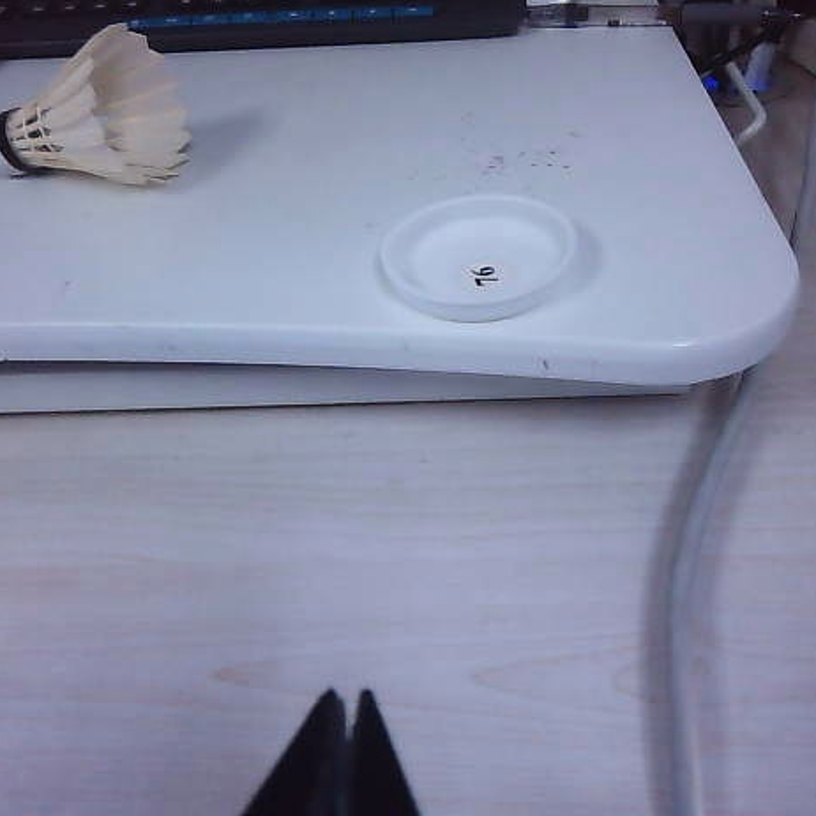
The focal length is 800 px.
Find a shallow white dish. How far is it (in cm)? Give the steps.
Pixel: (481, 255)
Edge pixels: (378, 259), (578, 259)
Apparent size = 578 - 378 = 200 px
Actual size ~ 7.0 cm
Depth = focal length * actual size / apparent size = 800 * 7.0 / 200 = 28.0 cm
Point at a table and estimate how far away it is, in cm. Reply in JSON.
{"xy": [295, 348], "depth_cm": 27.1}
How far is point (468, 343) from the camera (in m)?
0.260
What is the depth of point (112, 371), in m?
0.301
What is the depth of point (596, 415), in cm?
30.7
